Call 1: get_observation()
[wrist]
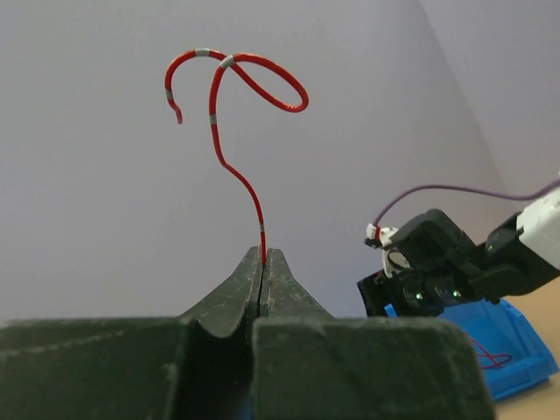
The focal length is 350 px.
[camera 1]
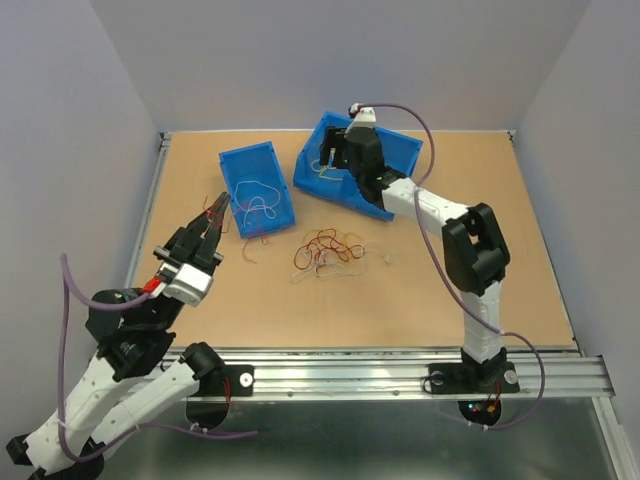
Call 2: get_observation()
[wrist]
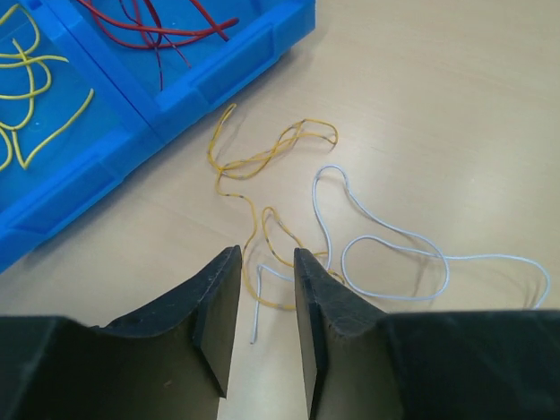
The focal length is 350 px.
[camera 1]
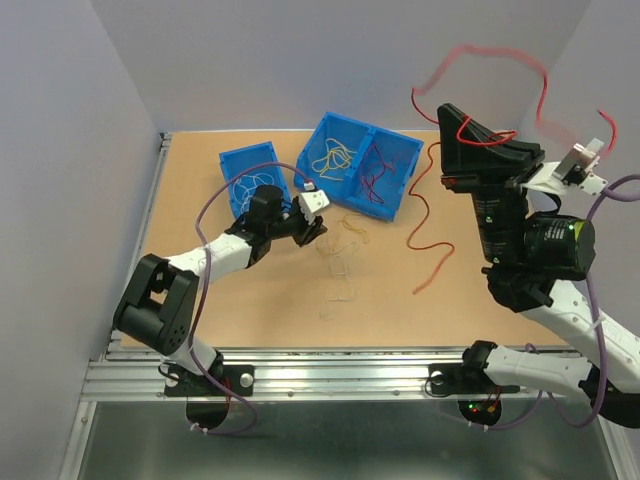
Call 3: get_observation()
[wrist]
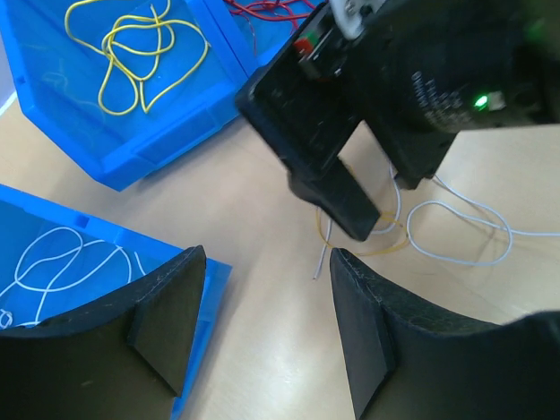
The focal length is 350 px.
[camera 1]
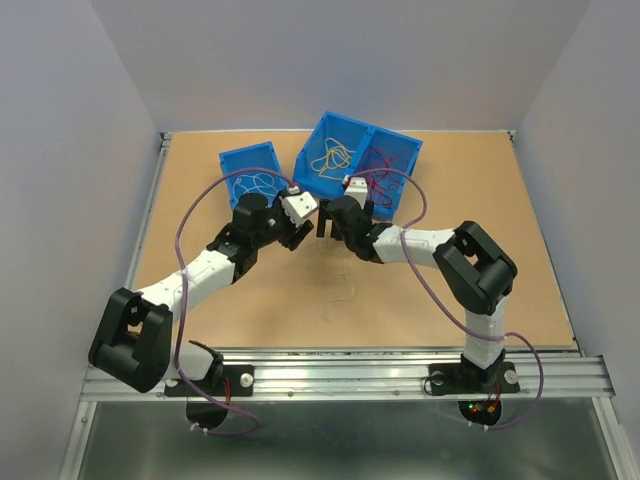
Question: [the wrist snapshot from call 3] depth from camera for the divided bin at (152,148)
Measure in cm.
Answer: ~29.1 cm.

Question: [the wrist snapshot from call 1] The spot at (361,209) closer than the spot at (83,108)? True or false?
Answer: False.

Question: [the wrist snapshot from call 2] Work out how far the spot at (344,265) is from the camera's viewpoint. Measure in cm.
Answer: ~25.0 cm.

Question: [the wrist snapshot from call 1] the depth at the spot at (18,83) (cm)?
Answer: ~60.5 cm.

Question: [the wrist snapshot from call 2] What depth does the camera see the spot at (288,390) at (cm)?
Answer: ~23.0 cm.

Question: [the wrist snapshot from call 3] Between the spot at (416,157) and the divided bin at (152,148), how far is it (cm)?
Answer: ~21.4 cm.

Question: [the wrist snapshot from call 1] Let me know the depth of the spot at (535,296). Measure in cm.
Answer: ~68.9 cm.

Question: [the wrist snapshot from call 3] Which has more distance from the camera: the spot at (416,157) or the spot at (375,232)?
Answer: The spot at (375,232).

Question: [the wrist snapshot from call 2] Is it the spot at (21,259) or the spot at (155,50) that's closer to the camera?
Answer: The spot at (21,259).

